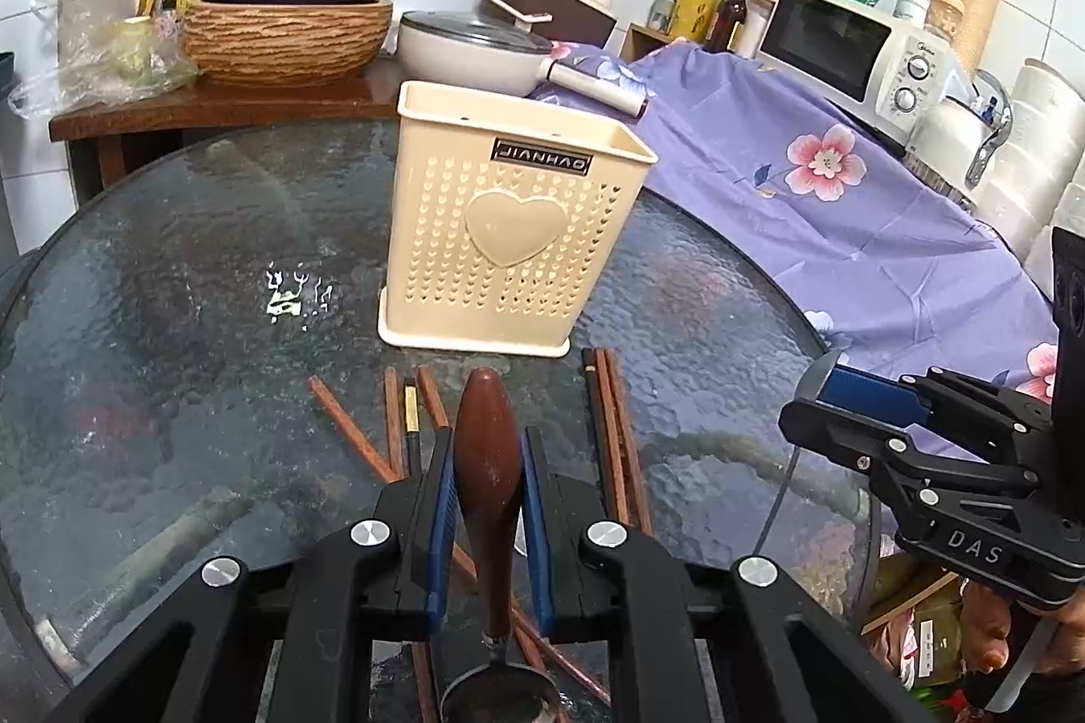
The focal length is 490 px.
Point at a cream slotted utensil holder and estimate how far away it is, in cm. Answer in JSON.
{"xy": [513, 194], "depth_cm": 25.8}
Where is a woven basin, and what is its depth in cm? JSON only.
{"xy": [258, 35], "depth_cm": 59.0}
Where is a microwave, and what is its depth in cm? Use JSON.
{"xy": [874, 64], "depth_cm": 64.6}
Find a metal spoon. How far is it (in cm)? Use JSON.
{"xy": [513, 713], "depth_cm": 9.9}
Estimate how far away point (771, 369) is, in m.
0.401
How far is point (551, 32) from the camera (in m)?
0.915
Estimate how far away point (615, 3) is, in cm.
113.4
